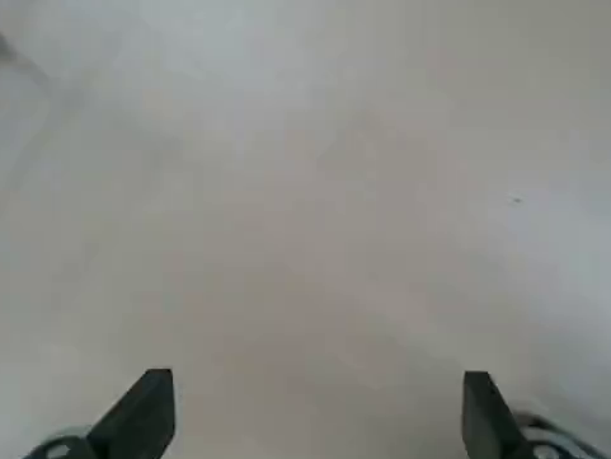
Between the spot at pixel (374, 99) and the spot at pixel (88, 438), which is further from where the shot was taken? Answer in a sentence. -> Of the spot at pixel (88, 438) and the spot at pixel (374, 99), the more distant from the viewpoint is the spot at pixel (374, 99).
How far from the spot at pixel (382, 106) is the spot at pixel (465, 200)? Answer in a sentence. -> The direct distance between the spot at pixel (465, 200) and the spot at pixel (382, 106) works out to 0.120 m.
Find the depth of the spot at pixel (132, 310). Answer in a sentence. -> Seen from the camera, the spot at pixel (132, 310) lies at a depth of 0.520 m.
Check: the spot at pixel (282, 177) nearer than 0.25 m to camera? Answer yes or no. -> No
